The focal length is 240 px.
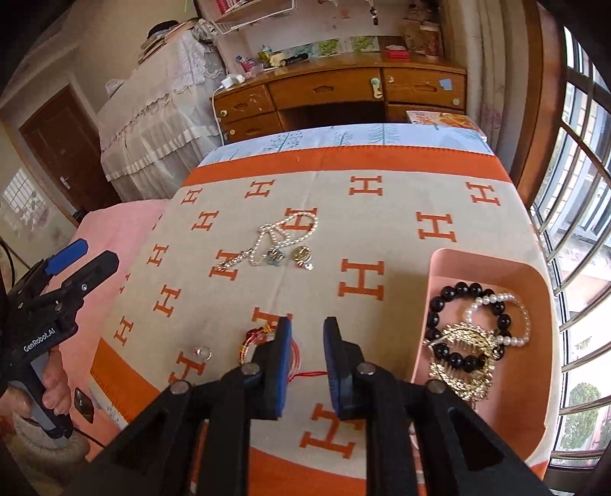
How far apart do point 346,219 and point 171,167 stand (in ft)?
4.941

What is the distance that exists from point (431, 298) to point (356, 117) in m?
0.968

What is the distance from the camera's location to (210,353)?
0.229 metres

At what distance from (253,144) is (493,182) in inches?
19.88

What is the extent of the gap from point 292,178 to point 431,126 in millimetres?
317

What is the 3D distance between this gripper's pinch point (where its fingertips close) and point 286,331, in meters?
0.033

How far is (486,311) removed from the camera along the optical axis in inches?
6.70

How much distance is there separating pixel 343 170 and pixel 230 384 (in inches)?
13.49

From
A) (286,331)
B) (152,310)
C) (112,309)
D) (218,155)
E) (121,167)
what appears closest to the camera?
(286,331)

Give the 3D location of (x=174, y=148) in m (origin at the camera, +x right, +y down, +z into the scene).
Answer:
(-0.802, -0.692, 1.131)

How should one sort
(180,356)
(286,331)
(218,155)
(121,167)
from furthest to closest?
(121,167) → (218,155) → (180,356) → (286,331)

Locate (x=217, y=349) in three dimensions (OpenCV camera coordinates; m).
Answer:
(-0.097, 0.095, 0.231)

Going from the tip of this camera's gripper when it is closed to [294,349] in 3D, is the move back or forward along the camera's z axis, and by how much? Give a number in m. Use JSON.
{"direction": "forward", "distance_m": 0.082}

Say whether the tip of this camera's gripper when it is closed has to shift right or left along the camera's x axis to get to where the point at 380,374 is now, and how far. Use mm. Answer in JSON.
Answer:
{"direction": "right", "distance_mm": 24}

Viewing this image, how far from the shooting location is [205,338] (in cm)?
24.2

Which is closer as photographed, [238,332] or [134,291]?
[238,332]

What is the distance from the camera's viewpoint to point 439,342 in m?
0.162

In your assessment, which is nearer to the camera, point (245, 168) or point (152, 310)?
point (152, 310)

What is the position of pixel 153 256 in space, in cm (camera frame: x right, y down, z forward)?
(-28.0, -1.2, 36.1)

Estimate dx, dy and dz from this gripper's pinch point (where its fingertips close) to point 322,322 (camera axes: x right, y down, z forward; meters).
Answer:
(0.014, 0.021, 0.090)

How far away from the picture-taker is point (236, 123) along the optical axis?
3.349 feet

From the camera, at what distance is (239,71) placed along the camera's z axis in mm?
1003

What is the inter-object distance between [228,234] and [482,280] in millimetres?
328

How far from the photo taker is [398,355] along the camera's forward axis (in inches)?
7.18

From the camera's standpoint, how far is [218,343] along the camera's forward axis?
235 millimetres

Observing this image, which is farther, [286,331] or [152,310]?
[152,310]

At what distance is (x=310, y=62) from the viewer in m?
0.853
